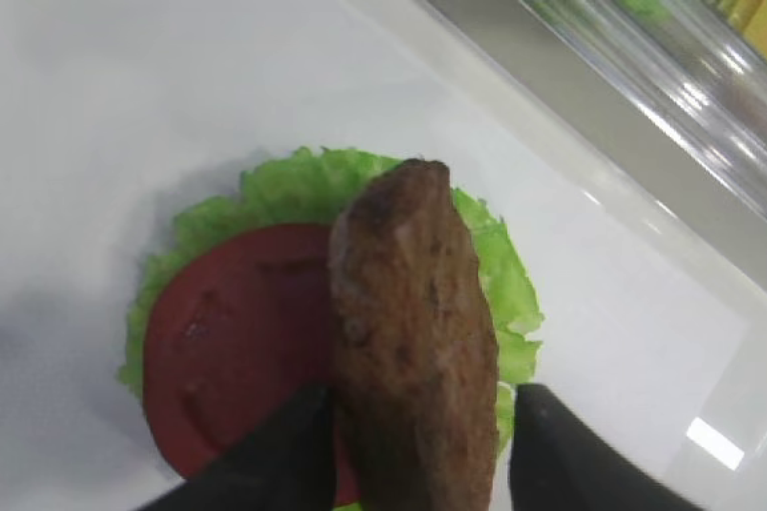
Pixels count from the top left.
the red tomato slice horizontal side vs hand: left
